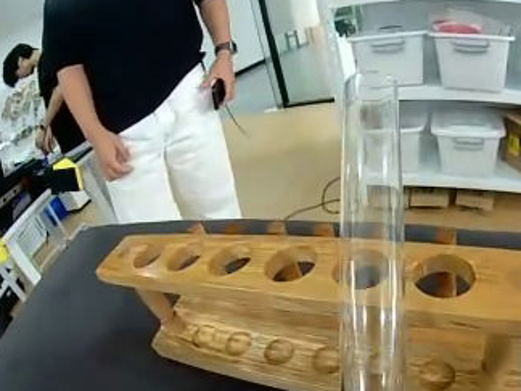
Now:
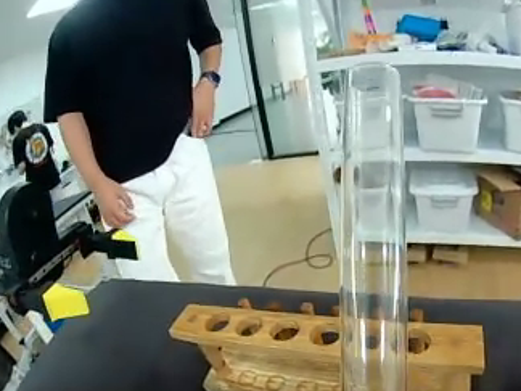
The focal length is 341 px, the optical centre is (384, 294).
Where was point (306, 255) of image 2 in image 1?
[321, 200]
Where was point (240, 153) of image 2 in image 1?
[254, 103]
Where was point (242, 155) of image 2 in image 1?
[256, 105]
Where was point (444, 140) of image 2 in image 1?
[468, 78]
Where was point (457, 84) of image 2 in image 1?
[482, 20]
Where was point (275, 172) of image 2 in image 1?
[290, 120]
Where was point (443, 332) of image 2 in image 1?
[494, 262]
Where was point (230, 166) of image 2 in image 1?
[244, 116]
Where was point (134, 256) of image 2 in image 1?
[76, 187]
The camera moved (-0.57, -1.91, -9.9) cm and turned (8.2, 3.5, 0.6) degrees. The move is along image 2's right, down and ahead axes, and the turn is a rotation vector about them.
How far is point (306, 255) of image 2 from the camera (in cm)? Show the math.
Same point in image 1: (321, 200)
Lens distortion: small
With the camera's turn undone = (321, 200) rotated by (-8.2, -3.5, -0.6) degrees = (301, 251)
Shift in x = 301 - 306 = -5 px, too small to triangulate
Depth by eye ~ 187.2 cm
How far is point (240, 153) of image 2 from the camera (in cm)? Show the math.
Same point in image 1: (254, 103)
Lens distortion: too large to triangulate
Depth by eye ~ 349.6 cm
